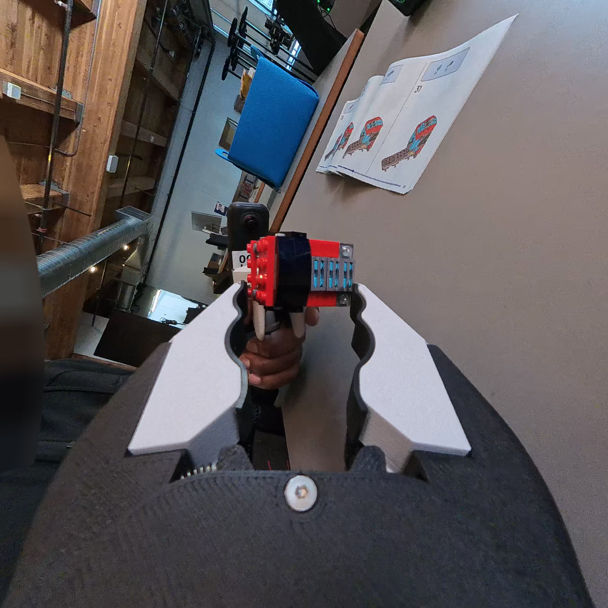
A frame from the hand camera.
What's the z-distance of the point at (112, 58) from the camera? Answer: approx. 353.8 cm
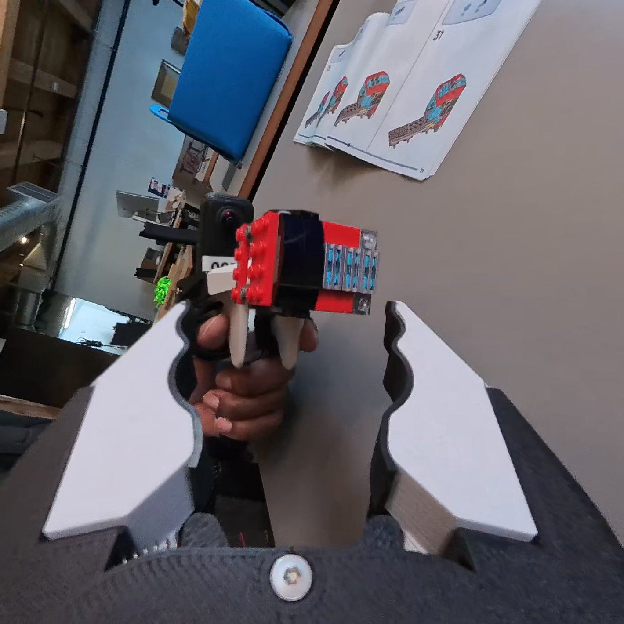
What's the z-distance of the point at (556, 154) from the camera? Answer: approx. 17.1 cm
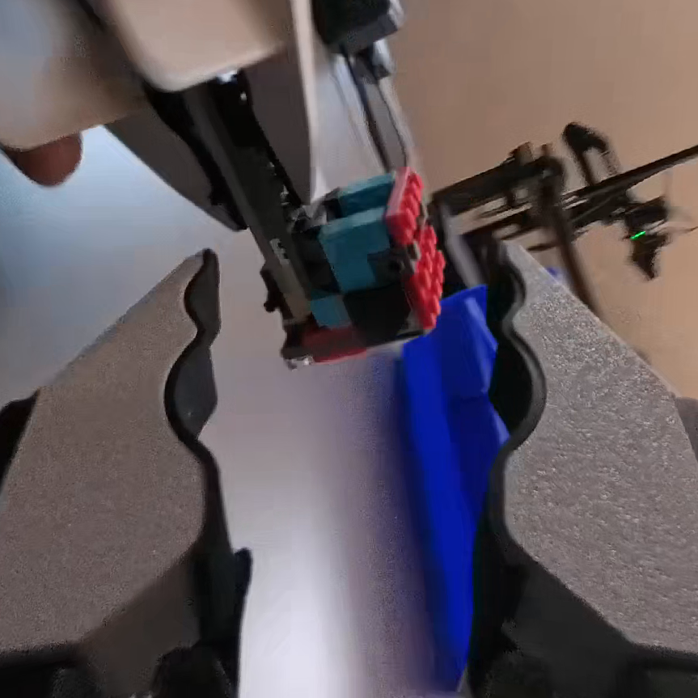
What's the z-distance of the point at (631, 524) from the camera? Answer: approx. 7.6 cm
